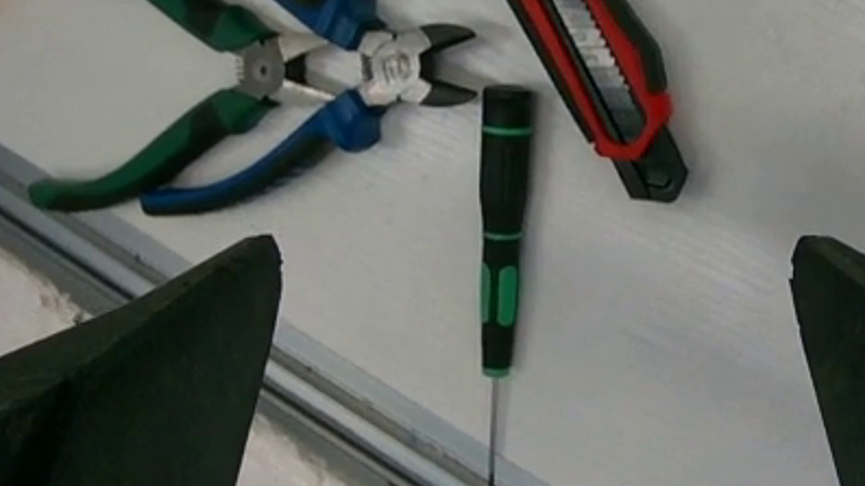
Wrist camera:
If the gripper visits the pliers @ column 249, row 68 and then comes home, is the homeward part of the trip rightward as seen from the wrist camera?
=> Yes
Would the pliers @ column 249, row 68 be left of centre in a horizontally flipped copy of this image?
=> No
